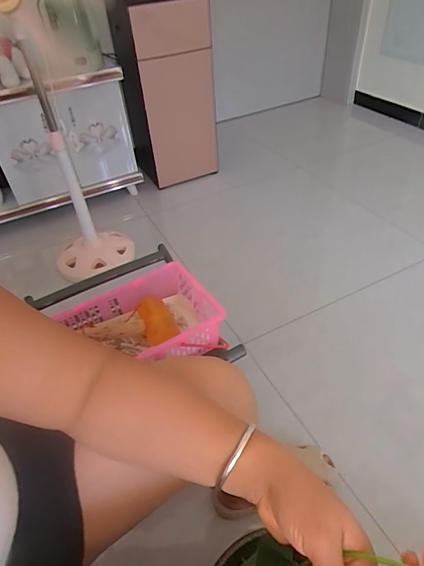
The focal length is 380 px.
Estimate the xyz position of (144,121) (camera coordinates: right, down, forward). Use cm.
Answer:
(-27.3, -65.7, 155.0)

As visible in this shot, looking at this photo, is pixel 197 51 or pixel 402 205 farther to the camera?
pixel 402 205

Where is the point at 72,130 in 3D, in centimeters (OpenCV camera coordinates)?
(-52.1, -57.0, 142.4)

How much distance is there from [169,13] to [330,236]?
93.7 centimetres

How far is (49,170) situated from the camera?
1.456 m

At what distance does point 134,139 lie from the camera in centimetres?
162.5

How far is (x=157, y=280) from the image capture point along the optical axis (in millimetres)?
814

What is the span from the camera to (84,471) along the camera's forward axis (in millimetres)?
405

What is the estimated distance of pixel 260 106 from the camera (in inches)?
99.41

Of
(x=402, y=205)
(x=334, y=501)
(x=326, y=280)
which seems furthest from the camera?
(x=402, y=205)

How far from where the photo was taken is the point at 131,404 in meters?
0.368

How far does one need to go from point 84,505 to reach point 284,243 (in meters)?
1.199

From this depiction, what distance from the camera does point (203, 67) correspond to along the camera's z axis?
1.442m

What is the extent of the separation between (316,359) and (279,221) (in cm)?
70.3

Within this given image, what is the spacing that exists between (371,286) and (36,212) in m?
1.279

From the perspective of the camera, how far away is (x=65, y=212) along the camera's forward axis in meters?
1.506

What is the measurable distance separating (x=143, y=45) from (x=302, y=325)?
3.583 feet

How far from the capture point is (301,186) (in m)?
1.626

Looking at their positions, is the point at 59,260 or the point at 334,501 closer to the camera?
the point at 334,501

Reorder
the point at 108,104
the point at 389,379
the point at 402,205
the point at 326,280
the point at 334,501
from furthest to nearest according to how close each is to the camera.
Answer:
the point at 402,205 → the point at 108,104 → the point at 326,280 → the point at 389,379 → the point at 334,501

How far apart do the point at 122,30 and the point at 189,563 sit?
66.84 inches

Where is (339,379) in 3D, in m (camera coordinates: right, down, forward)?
(0.334, 0.253, 0.995)

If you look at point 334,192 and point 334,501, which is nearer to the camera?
point 334,501
